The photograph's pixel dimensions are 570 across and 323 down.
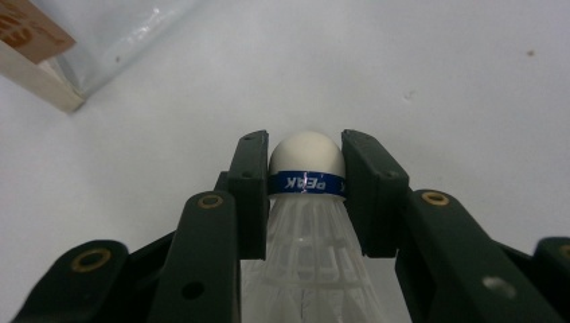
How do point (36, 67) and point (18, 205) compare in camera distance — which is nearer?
point (36, 67)

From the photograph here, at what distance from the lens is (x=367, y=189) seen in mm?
83

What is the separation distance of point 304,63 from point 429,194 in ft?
0.26

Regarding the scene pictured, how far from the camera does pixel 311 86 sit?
0.13m

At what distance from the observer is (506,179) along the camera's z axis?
0.11 meters

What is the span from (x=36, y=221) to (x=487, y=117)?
205mm

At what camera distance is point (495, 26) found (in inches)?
4.64

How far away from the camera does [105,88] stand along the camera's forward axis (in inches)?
5.56

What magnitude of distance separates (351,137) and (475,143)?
5.4 cm

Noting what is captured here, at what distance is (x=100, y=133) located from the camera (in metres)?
0.14

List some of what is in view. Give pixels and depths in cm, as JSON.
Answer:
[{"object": "white shuttlecock", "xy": [305, 148], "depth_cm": 10.0}, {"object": "label", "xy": [38, 38], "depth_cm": 10.8}]

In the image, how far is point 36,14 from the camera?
10.1cm

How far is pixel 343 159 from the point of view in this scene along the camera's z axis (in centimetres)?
10.5

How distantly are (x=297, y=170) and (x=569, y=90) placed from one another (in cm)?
11.0

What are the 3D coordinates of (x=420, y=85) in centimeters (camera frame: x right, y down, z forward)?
(5.6, -3.1, 12.0)

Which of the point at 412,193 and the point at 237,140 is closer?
the point at 412,193

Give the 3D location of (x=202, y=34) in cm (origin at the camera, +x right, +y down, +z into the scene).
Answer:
(-3.9, -6.0, 13.8)

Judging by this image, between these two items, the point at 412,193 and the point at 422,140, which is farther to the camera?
the point at 422,140
